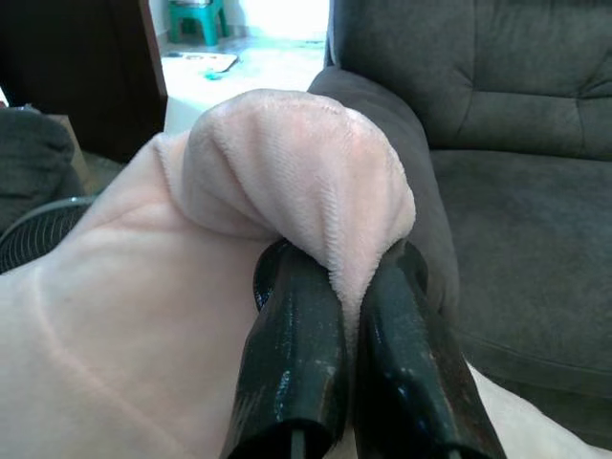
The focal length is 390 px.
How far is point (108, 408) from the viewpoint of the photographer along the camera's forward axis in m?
0.098

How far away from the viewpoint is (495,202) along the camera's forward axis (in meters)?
0.670

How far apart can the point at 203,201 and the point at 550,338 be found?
54.9 cm

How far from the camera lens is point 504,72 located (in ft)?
2.612

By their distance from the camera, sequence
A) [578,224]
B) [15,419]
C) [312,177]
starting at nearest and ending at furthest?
[312,177] → [15,419] → [578,224]

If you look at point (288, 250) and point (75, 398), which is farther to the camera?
point (75, 398)

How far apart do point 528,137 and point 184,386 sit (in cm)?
91.9

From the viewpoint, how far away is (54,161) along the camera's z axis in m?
0.601

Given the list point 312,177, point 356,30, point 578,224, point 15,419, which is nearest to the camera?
point 312,177

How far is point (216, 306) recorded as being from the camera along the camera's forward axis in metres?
0.109

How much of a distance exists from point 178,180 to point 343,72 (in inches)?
31.66

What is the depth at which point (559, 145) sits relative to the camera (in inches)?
33.08

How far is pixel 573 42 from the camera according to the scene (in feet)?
2.565

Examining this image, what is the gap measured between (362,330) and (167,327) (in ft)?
0.224

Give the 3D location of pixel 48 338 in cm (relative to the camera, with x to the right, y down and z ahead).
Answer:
(-7.2, 3.1, 10.5)

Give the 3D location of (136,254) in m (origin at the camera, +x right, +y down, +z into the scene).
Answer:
(-0.052, 0.009, 0.115)

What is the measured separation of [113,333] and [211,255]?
3.4 cm

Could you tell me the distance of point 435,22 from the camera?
0.772 m

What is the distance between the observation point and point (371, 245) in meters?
0.069

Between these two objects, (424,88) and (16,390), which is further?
(424,88)

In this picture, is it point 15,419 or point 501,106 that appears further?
point 501,106

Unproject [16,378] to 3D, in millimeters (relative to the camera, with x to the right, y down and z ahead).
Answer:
(-77, 40, 101)

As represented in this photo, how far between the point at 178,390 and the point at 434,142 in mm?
845
